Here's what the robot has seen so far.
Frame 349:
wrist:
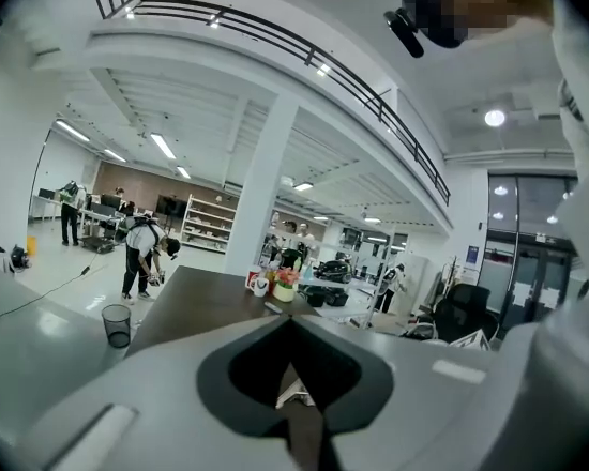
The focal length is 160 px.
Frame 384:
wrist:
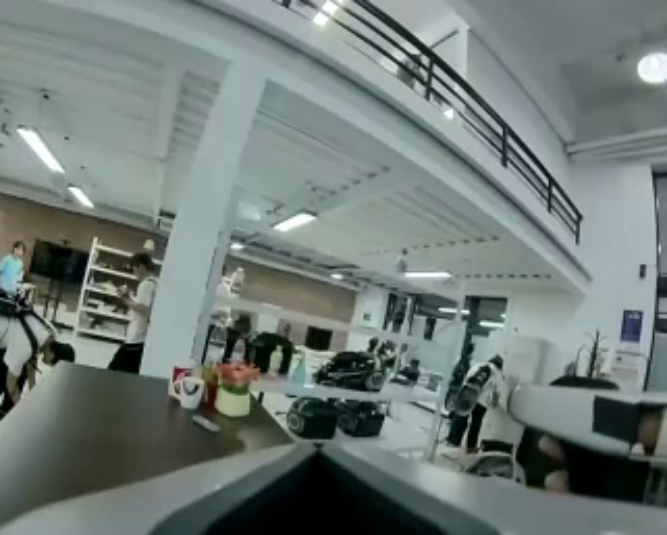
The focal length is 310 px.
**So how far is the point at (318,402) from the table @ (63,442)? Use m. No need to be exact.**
Roughly 1.7 meters.

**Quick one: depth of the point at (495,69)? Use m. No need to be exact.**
Roughly 3.4 meters.

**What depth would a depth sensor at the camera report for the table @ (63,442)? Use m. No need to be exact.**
Roughly 0.5 meters.

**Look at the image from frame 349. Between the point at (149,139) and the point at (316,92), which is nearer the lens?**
The point at (316,92).

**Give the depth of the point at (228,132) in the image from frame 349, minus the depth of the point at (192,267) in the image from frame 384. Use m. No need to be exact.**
0.9 meters.

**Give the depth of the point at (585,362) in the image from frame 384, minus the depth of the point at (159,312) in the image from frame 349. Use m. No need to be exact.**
3.3 meters.

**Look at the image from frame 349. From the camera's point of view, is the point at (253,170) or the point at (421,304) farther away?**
The point at (421,304).

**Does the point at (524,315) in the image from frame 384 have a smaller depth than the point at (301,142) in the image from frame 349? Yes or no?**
No.

